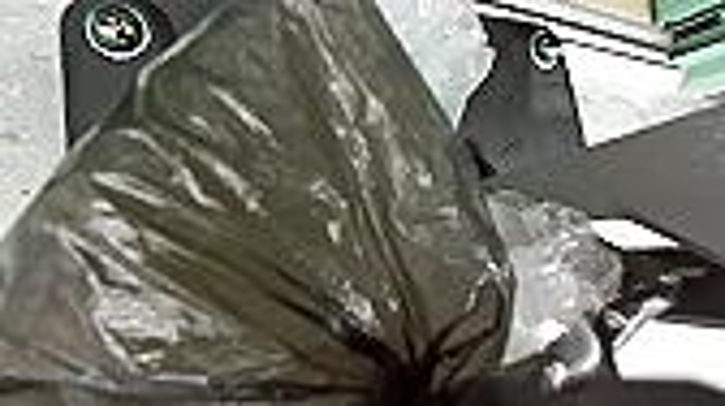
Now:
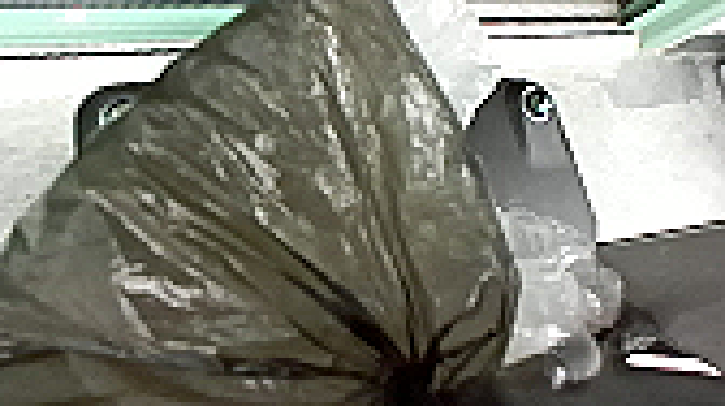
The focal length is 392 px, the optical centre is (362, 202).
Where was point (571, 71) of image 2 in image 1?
[608, 89]
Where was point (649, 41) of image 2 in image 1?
[693, 81]
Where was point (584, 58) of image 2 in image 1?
[624, 80]
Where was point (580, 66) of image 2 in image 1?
[618, 87]
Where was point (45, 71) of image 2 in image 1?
out of view
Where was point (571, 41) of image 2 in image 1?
[616, 60]
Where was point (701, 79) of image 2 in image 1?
out of view
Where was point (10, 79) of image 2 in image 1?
out of view
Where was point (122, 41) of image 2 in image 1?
out of view
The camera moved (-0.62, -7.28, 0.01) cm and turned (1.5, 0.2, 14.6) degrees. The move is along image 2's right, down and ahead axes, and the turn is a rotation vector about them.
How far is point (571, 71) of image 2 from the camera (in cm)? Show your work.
In image 1: (608, 89)
Lens distortion: small
Without the rotation = (608, 89) rotated by (-1.5, -0.2, -14.6) degrees = (569, 43)
Shift in y = 43 - 71 = -28 px
Pixels from centre = 43 - 202 = -159 px
Depth = (focal length * move down - pixels from centre * move ahead) / shift = (392 * (-7.28) - (-159) * 0.01) / (-28) = (-2853.76 - (-1.59)) / (-28) = -2852.17 / (-28) = 101.9 cm
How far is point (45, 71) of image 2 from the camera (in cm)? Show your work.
In image 1: out of view, so can't triangulate
Depth by eye ~ 62.6 cm
